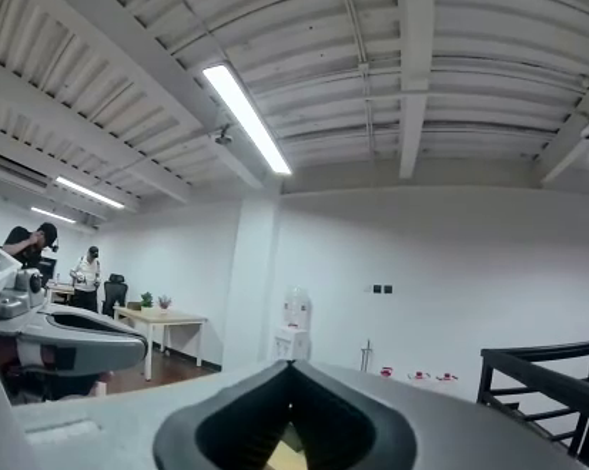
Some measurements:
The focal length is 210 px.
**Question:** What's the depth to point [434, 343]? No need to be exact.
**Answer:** Roughly 175 centimetres.

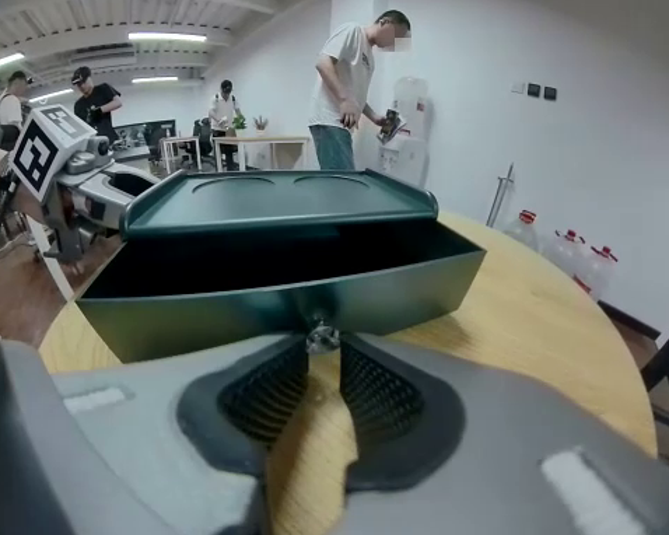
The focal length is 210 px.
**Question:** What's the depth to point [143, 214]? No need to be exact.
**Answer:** Roughly 11 centimetres.

